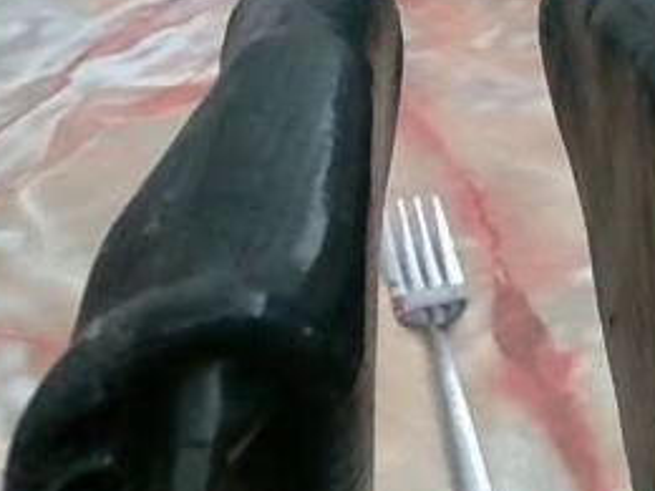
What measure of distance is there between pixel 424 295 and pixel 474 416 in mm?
58

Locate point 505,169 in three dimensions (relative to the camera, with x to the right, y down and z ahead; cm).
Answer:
(7.0, -3.0, 39.7)

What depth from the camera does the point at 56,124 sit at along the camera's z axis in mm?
501

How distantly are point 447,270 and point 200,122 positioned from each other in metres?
0.281

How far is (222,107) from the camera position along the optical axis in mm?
74

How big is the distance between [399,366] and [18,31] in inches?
15.72

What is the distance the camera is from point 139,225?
76 mm

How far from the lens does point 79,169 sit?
0.458 meters

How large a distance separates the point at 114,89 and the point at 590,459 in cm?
33.5

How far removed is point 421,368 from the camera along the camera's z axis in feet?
1.032

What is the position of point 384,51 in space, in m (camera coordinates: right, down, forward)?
(0.005, -0.016, 0.083)

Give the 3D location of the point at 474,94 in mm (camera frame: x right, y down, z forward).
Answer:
(66, -68, 455)

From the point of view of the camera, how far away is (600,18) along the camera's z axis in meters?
0.079

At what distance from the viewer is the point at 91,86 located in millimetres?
531

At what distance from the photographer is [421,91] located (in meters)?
0.466

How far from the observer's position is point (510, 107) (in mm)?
440
